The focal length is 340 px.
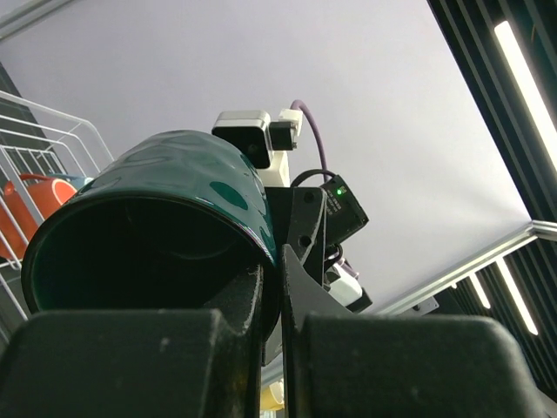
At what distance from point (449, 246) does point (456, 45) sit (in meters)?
2.481

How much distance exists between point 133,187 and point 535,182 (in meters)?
3.237

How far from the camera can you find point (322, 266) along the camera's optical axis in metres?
0.243

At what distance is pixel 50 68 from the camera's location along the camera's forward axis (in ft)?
2.536

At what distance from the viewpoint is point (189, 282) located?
0.567 feet

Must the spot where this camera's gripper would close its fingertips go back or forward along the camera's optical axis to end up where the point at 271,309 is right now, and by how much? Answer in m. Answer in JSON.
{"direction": "back", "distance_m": 0.025}

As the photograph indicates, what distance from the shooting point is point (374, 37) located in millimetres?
794

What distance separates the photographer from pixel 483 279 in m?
3.778

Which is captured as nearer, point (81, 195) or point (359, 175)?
point (81, 195)

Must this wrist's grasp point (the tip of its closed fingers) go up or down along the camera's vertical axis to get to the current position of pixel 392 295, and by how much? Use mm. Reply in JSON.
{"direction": "down", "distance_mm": 196}

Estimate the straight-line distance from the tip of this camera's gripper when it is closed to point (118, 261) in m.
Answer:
0.070

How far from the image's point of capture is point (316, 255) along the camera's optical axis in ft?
0.792

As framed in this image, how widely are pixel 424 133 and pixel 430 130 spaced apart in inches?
0.67

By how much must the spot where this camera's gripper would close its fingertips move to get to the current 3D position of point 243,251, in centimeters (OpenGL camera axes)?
(-1.6, -0.3, -3.2)

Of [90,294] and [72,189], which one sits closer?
[90,294]

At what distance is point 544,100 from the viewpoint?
2046 millimetres

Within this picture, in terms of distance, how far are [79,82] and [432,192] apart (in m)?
0.877

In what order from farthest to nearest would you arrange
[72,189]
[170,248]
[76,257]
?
1. [72,189]
2. [170,248]
3. [76,257]

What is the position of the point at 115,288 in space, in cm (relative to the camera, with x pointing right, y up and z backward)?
(-7.1, -3.4, -14.7)

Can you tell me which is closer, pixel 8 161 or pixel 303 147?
pixel 8 161

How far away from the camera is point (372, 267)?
851mm

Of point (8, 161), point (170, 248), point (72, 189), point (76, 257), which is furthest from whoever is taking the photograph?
point (72, 189)

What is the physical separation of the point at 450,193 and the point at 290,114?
69.7 centimetres

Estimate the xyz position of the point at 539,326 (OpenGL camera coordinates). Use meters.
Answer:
(2.598, -1.151, -3.377)

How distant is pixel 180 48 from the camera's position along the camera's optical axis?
2.560 ft

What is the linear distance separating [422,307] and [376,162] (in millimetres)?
458

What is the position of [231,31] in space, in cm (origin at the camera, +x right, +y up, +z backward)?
(-10.9, 41.2, -78.1)
